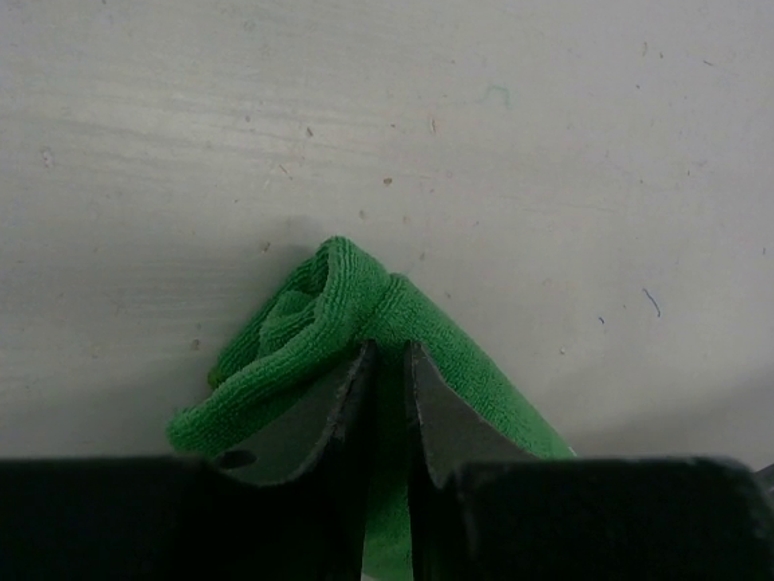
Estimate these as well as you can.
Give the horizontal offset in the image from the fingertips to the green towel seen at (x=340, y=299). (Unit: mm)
Left: 13 millimeters
